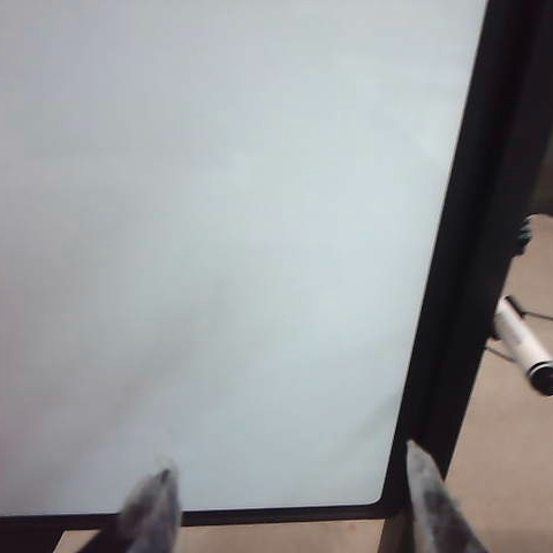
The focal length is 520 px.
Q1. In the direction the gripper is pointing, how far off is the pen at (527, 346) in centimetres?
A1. 14.0 cm

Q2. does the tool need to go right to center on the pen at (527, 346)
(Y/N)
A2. Y

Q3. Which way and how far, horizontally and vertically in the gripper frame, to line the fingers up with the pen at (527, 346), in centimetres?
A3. right: 9.5 cm; down: 8.2 cm

